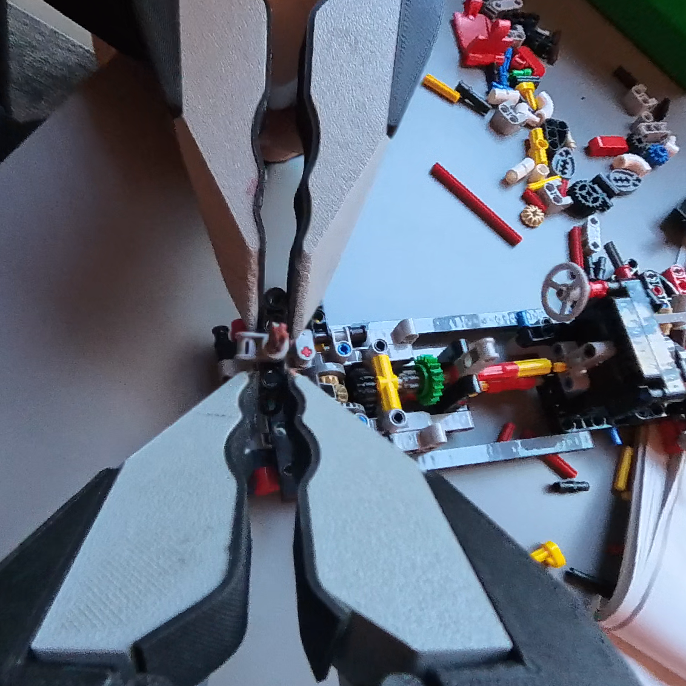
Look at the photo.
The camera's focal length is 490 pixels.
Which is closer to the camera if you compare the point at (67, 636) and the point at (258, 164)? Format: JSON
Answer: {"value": "point at (67, 636)"}
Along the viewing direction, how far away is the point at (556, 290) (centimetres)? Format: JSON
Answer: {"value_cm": 22.5}
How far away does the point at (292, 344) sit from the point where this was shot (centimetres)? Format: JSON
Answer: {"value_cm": 17.8}
